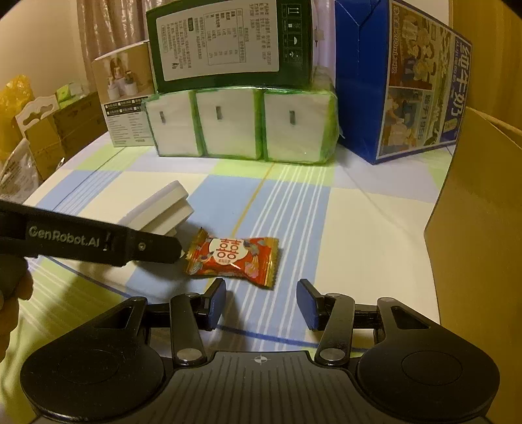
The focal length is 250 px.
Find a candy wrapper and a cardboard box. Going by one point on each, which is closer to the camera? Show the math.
Candy wrapper: at (251, 259), depth ≈ 17.6 cm
Cardboard box: at (403, 67), depth ≈ 21.3 cm
Compare the depths: 17.6 < 21.3
Closer to the camera: candy wrapper
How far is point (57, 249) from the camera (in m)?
0.074
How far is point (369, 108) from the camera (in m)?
0.259
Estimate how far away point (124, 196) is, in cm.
27.2
